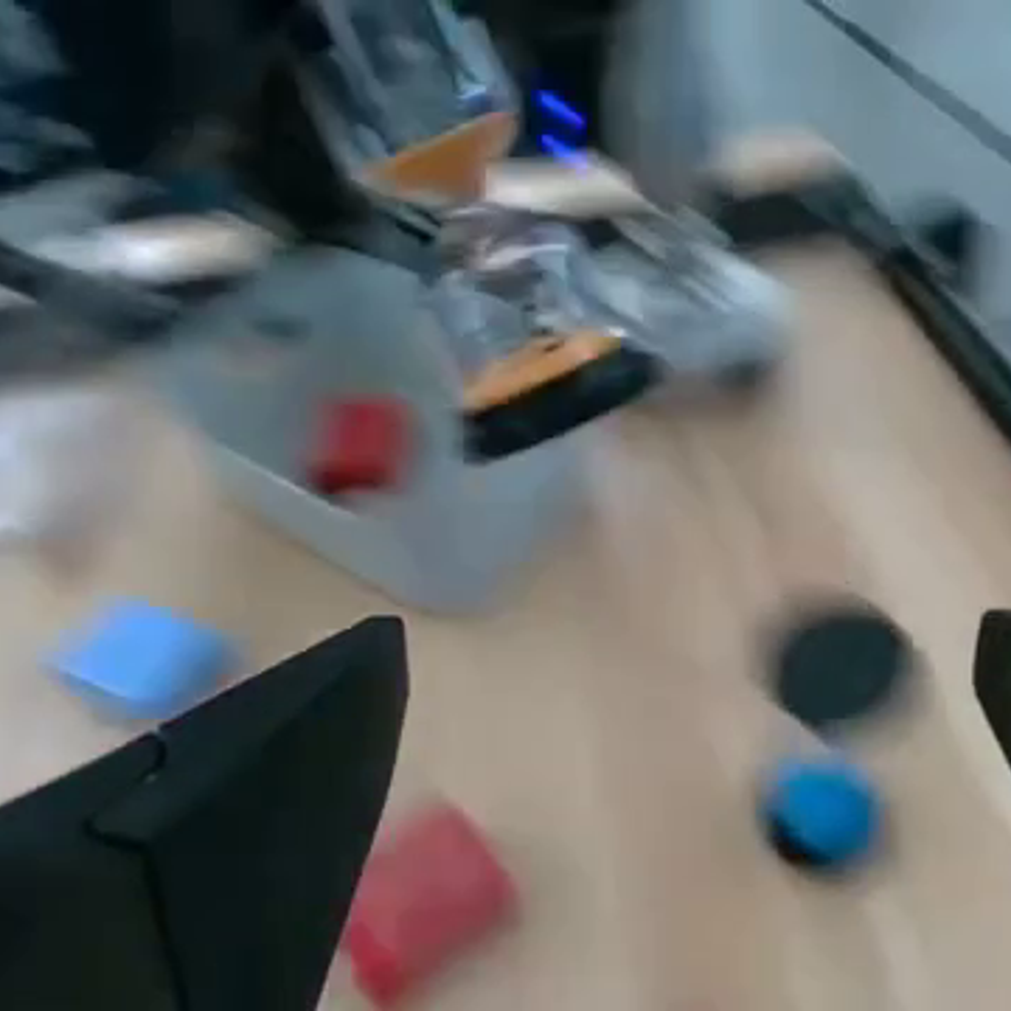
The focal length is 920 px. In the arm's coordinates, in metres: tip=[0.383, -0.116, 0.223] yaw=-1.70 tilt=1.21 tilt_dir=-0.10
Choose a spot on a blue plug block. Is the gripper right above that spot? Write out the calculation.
Blue plug block: pixel (144, 661)
Spot straight below the gripper: below the image
Offset right in the image ~ -0.231 m
Offset up in the image ~ 0.179 m
Image right, in the arm's axes = (cos(yaw), sin(yaw)) = (cos(-1.70), sin(-1.70)) = (-0.129, -0.992)
Image up, in the arm's axes = (-sin(yaw), cos(yaw)) = (0.992, -0.129)
Move = offset right * image right + offset up * image up = -0.231 * (-0.129, -0.992) + 0.179 * (0.992, -0.129) = (0.207, 0.206) m
New position = tip + move = (0.383, -0.116) + (0.207, 0.206) = (0.590, 0.090) m
Distance to move = sqrt(0.207**2 + 0.206**2) = 0.292 m
Lined up (within 0.02 m)? 0.292 >= 0.02, so no
